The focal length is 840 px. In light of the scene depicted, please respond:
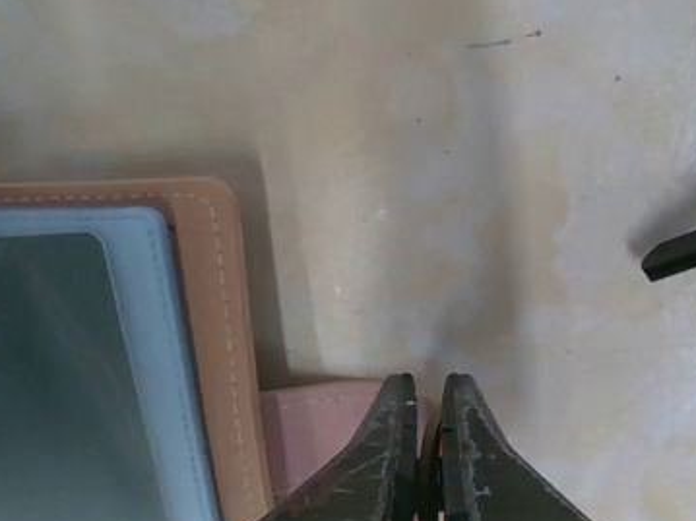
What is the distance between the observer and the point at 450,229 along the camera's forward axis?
14.9cm

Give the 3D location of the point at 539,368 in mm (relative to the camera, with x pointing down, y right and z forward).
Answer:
(20, 36, 153)

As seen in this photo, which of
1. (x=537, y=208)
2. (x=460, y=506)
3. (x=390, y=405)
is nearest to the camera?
(x=460, y=506)

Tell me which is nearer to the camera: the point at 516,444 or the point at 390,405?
the point at 390,405

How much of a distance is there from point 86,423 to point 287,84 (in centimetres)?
7.3

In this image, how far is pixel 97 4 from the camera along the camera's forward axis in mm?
151

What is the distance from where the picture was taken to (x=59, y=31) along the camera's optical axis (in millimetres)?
154

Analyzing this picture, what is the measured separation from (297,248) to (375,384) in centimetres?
3.0

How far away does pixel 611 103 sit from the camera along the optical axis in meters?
0.137

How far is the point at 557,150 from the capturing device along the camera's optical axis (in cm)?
14.1

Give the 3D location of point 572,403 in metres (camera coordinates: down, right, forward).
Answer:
(0.027, 0.043, 0.154)

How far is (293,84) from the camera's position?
148 mm

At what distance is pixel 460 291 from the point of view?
6.00 inches

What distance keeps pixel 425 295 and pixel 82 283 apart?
0.198ft

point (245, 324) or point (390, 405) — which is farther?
point (245, 324)

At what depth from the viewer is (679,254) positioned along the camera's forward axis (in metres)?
0.132

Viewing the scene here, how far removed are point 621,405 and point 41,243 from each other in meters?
0.108

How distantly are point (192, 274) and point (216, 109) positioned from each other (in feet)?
0.096

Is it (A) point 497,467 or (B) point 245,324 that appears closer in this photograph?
(A) point 497,467

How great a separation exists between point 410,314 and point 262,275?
0.093 ft

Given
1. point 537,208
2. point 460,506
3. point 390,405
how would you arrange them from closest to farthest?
point 460,506 → point 390,405 → point 537,208

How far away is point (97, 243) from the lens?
0.151 meters

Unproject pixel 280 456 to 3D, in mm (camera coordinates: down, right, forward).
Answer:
(38, -12, 165)
